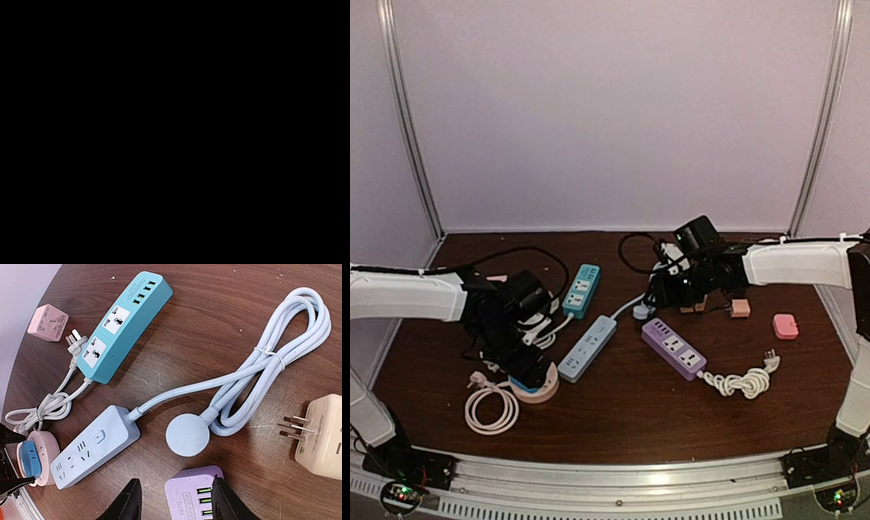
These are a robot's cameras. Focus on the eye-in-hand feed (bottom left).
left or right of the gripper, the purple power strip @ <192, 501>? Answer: right
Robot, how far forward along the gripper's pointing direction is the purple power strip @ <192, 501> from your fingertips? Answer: 0.024 m
